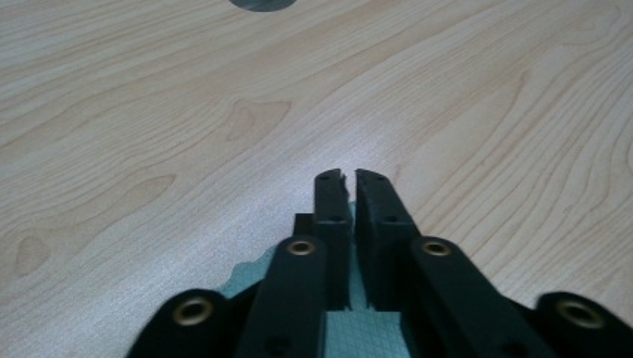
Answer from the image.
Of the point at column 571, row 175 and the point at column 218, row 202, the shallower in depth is the point at column 218, row 202.
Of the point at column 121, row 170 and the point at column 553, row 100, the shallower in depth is the point at column 121, row 170.
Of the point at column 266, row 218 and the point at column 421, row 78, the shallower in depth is the point at column 266, row 218.
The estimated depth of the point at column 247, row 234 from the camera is 13.3 centimeters.
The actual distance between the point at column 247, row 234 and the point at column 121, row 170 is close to 6.4 centimeters.
